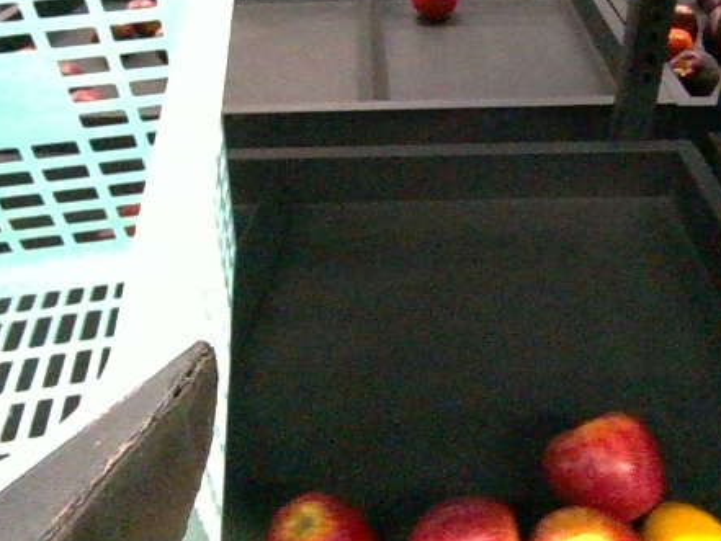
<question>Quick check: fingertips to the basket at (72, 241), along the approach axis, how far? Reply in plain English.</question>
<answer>Close to 258mm.</answer>
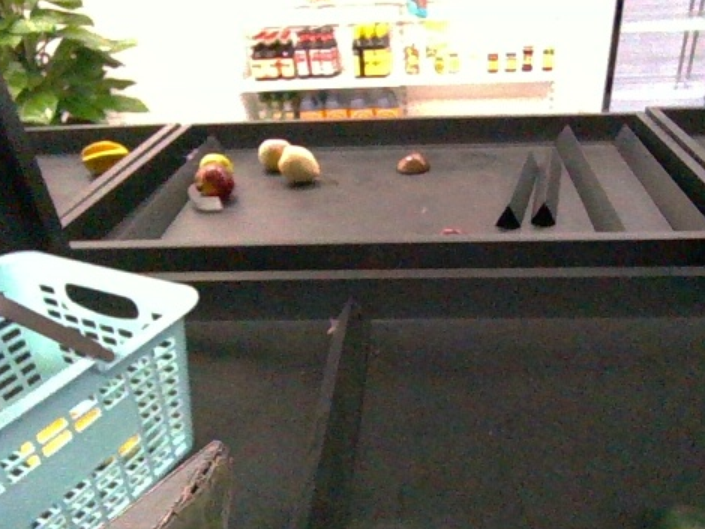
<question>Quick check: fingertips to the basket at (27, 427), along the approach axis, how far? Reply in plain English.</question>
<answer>Close to 234mm.</answer>
